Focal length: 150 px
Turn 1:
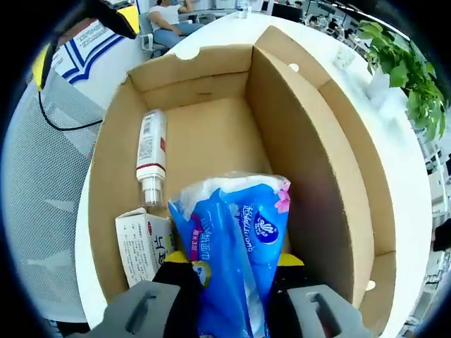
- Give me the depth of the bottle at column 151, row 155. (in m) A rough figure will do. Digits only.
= 0.13
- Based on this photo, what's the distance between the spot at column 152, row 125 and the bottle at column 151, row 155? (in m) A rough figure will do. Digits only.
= 0.04
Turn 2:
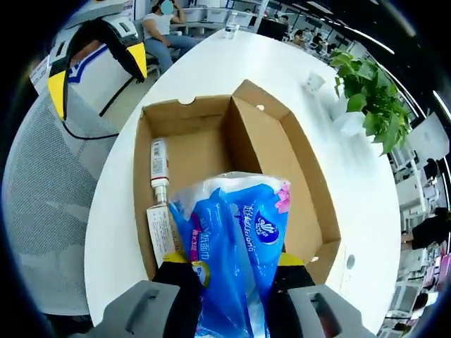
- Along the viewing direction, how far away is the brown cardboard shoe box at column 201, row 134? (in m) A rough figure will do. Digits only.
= 0.29
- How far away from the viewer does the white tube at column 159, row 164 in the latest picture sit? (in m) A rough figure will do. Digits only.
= 0.22
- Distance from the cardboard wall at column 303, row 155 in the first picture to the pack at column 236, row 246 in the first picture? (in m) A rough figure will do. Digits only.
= 0.08
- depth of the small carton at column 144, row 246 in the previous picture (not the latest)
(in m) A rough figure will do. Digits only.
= 0.08
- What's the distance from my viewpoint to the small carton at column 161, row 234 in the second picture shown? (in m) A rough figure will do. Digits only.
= 0.15
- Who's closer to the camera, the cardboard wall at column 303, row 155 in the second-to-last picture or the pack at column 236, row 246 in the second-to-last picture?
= pack
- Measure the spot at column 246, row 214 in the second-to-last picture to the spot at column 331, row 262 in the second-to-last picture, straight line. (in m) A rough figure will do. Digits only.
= 0.07
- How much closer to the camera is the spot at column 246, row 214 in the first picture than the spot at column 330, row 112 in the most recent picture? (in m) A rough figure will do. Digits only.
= 0.38
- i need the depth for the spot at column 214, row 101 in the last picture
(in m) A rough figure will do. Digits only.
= 0.22
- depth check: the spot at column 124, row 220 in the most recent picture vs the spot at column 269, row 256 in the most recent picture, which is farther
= spot at column 124, row 220 in the most recent picture
